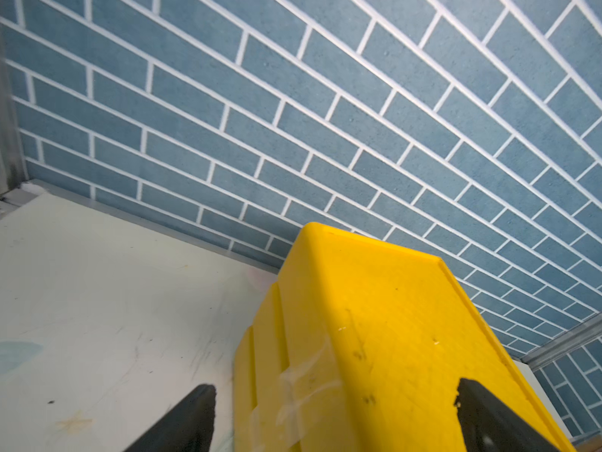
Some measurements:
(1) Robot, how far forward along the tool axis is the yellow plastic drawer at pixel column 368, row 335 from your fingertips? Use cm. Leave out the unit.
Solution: 5.7
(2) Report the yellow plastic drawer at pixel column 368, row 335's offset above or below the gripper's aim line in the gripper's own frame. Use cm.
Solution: down 3.5
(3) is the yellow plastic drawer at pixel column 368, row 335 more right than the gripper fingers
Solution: yes
